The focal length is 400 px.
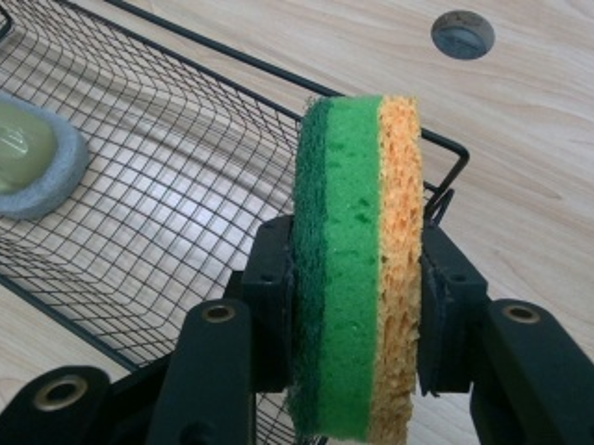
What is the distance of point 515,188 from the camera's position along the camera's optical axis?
10.70 inches

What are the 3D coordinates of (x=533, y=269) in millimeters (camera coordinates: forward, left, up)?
(253, -153, -31)

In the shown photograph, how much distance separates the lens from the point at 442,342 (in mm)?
76

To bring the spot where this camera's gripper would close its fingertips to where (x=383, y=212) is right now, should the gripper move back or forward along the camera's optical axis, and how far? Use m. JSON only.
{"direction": "back", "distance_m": 0.030}

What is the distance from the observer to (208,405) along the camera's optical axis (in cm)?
5.3

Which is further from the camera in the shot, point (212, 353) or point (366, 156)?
point (366, 156)

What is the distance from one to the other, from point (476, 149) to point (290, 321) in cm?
25.0

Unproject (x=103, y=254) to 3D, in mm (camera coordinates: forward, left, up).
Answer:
(277, 132, -22)

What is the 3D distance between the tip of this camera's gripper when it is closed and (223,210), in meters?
0.18

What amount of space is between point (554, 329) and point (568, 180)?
255 mm

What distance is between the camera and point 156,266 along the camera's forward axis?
0.890 feet

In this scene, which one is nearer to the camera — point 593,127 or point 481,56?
point 593,127

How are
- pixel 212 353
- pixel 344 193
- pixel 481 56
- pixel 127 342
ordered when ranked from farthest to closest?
pixel 481 56
pixel 127 342
pixel 344 193
pixel 212 353

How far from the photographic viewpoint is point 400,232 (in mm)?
82

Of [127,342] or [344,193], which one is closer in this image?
[344,193]

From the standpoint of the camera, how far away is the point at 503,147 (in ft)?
0.93

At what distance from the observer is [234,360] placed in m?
0.06

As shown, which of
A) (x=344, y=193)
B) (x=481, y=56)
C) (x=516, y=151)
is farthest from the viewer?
(x=481, y=56)

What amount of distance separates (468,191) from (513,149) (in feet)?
0.16

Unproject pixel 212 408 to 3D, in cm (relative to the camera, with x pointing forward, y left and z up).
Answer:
(5.2, 1.1, -2.4)

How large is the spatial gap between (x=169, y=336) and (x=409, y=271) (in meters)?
0.21

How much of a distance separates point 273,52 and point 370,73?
3.05 inches

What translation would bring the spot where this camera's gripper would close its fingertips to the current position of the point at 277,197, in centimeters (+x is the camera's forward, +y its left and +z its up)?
(16.9, 2.6, 2.6)

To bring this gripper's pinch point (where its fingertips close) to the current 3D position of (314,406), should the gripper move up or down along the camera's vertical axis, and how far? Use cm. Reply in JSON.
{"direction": "down", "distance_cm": 3.0}

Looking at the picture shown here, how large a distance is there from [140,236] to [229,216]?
0.06 meters

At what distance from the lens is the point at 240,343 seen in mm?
65

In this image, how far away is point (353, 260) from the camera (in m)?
0.08
